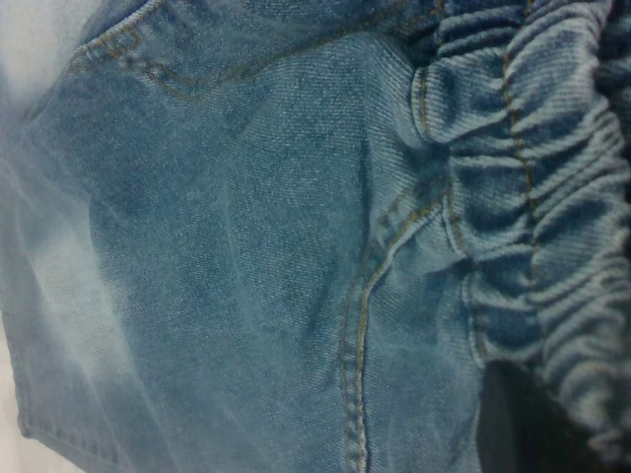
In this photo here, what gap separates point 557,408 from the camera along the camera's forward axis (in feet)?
0.343

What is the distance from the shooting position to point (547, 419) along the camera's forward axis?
100 millimetres

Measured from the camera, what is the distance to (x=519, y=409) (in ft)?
0.337

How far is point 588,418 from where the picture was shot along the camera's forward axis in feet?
0.330

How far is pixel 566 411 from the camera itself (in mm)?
104

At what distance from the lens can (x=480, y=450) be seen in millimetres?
127
